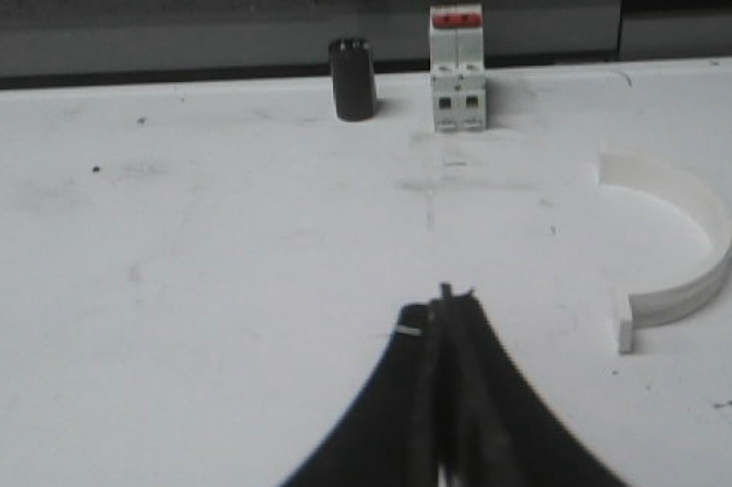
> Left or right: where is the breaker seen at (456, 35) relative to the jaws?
right
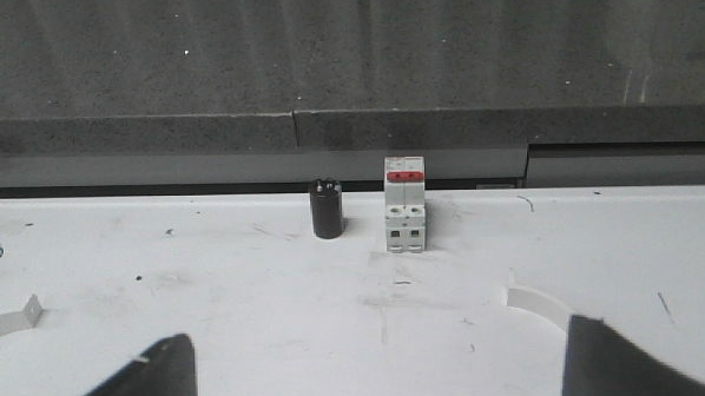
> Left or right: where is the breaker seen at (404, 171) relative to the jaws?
right
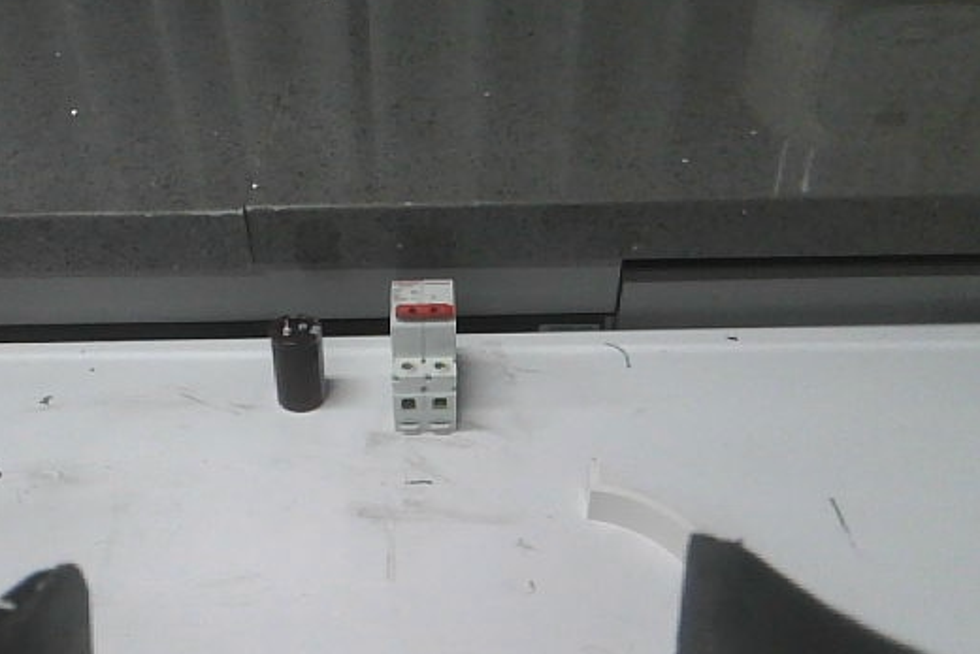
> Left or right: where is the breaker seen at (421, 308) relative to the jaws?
right
